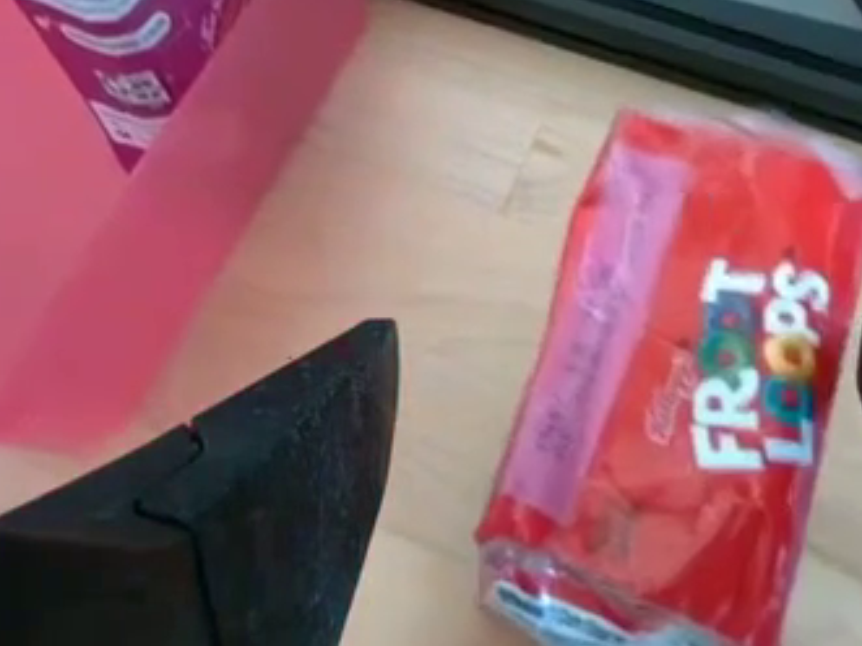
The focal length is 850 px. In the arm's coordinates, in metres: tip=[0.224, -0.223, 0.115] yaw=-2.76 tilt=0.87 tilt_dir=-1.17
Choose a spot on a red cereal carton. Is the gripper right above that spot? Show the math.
Red cereal carton: pixel (641, 524)
Where the gripper would land: (625, 362)
Offset right in the picture ~ 0.002 m
Offset up in the picture ~ -0.020 m
Picture right, in the arm's axes = (cos(yaw), sin(yaw)) = (cos(-2.76), sin(-2.76)) = (-0.928, -0.372)
Picture up, in the arm's axes = (-sin(yaw), cos(yaw)) = (0.372, -0.928)
Move = offset right * picture right + offset up * picture up = 0.002 * (-0.928, -0.372) + (-0.020) * (0.372, -0.928) = (-0.009, 0.018) m
Target = tip + move = (0.224, -0.223) + (-0.009, 0.018) = (0.215, -0.205) m
Length of the move = sqrt((-0.009)**2 + 0.018**2) = 0.02012 m
Lined up (within 0.02 m)? 0.02012 >= 0.02, so no
